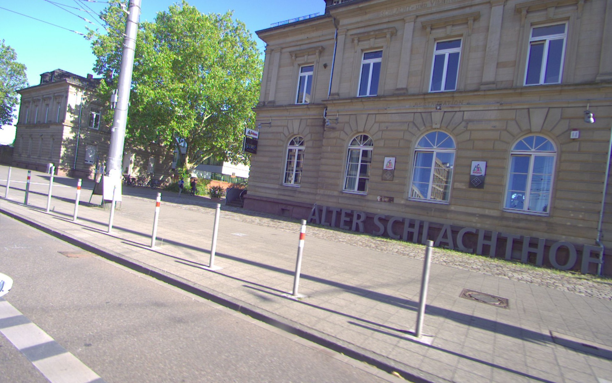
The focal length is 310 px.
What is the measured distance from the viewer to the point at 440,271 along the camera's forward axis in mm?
7685

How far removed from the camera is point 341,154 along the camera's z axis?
15.0m

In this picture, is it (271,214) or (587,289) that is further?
(271,214)

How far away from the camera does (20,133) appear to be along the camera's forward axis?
1615 inches

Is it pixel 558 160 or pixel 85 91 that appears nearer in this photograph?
pixel 558 160

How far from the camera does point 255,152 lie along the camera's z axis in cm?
1844

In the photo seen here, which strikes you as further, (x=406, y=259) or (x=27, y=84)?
(x=27, y=84)

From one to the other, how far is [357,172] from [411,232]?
4173 mm

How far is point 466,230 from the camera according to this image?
11.5 meters

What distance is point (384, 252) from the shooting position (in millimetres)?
9558

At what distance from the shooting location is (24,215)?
8.75 m

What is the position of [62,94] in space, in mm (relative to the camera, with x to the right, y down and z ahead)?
(-26872, -11109, 34593)

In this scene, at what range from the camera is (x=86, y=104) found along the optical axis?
34987mm

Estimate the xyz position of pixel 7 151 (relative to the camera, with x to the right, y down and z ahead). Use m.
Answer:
(-41.90, -6.52, 44.00)

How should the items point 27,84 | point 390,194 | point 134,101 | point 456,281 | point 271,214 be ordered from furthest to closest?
1. point 27,84
2. point 134,101
3. point 271,214
4. point 390,194
5. point 456,281

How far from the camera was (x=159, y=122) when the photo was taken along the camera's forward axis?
33851mm

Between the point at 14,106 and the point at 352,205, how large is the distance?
57261 millimetres

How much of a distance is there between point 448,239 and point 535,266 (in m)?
2.73

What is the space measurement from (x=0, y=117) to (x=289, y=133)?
2055 inches

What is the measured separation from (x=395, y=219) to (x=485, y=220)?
10.6ft

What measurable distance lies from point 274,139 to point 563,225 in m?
13.5

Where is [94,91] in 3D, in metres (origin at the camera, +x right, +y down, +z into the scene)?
(-23.73, -11.64, 35.03)

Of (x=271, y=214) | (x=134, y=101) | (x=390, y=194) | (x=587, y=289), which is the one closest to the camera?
(x=587, y=289)
